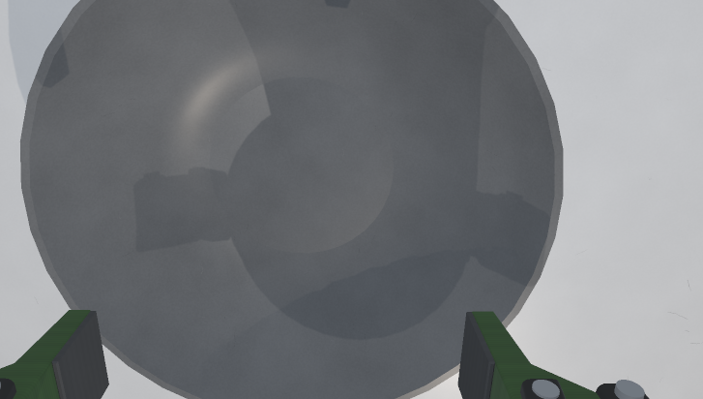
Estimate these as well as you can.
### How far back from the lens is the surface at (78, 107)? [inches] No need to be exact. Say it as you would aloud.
seven inches

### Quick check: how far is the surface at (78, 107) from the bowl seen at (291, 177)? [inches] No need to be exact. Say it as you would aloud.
three inches

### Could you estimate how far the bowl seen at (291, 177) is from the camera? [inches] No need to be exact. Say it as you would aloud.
nine inches

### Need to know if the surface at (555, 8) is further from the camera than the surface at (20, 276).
nope

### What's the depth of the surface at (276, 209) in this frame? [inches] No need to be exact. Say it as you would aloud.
nine inches

